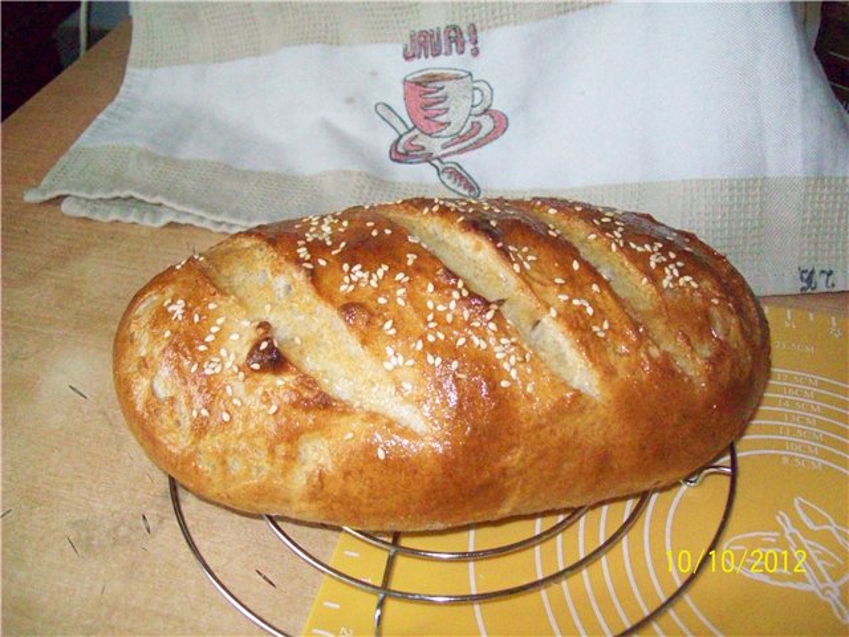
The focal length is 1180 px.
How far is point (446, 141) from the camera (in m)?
0.745
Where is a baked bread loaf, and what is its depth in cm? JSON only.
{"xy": [443, 364], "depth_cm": 51.2}
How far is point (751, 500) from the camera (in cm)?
56.4
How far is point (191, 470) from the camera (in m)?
0.518
